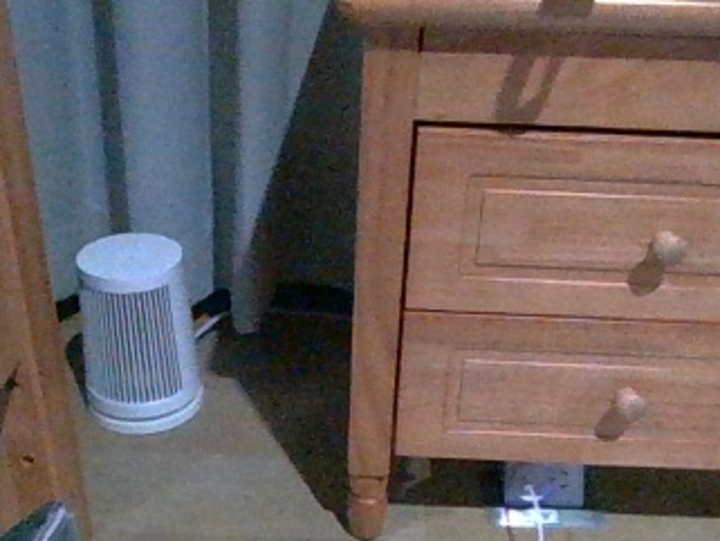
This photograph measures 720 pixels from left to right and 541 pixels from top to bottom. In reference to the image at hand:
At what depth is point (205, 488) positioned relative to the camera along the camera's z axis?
0.900 m

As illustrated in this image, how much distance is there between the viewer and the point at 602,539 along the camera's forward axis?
0.819m

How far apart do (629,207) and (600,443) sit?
211 millimetres

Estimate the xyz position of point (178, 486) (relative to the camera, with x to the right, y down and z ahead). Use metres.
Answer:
(-0.187, 0.222, 0.903)

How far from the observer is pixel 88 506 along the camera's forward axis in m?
0.804

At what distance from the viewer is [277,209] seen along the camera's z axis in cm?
102.4

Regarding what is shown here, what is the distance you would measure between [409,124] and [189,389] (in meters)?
0.497

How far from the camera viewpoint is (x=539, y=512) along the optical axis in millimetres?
856

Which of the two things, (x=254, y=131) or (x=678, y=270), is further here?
(x=254, y=131)

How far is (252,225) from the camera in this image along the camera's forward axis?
101.3 centimetres

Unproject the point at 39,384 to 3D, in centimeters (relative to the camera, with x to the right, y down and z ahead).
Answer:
(-23.3, 8.3, 64.1)

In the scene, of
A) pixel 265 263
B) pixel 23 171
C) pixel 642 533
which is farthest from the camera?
pixel 265 263

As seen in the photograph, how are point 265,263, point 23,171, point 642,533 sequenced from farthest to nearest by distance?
point 265,263
point 642,533
point 23,171

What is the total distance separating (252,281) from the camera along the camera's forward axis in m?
1.046

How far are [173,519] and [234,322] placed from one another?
30.6 cm

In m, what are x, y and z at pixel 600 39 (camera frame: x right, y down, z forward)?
(0.157, -0.150, 0.602)

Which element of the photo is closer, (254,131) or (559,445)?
(559,445)

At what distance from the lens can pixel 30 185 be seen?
0.649m

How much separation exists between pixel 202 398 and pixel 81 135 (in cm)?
32.3

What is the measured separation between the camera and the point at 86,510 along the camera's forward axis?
761mm

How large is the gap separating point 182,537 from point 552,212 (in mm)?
463

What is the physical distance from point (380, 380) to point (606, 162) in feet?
0.808
